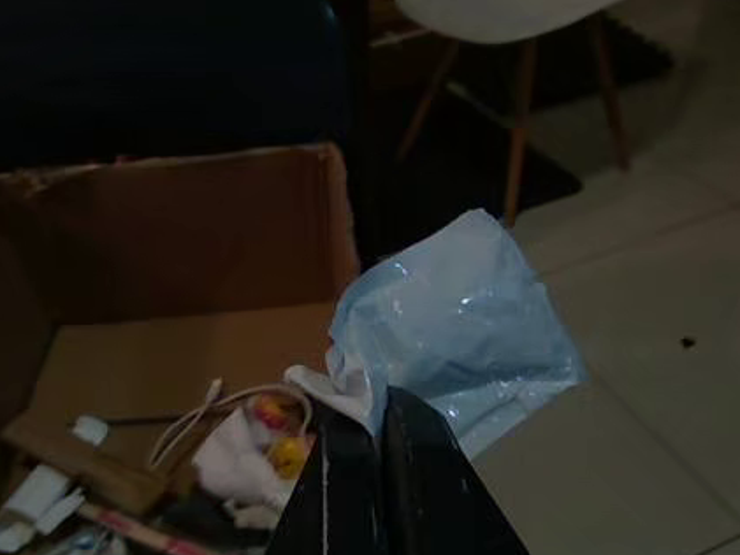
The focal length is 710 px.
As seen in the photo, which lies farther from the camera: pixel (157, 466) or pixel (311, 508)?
Comparing pixel (157, 466) with pixel (311, 508), the object at greater depth is pixel (157, 466).
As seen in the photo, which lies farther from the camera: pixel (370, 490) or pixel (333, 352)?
Comparing pixel (370, 490) with pixel (333, 352), the object at greater depth is pixel (333, 352).
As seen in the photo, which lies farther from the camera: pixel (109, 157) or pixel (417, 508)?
Comparing pixel (109, 157) with pixel (417, 508), the object at greater depth is pixel (109, 157).
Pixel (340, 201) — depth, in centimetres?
The distance from the camera to pixel (340, 201) is 53 centimetres.
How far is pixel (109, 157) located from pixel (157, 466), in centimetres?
Measured point to point, pixel (109, 157) and pixel (157, 466) are 26 centimetres apart.
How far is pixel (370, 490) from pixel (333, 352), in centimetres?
Taking depth into account, pixel (370, 490) and pixel (333, 352) are 4 centimetres apart.
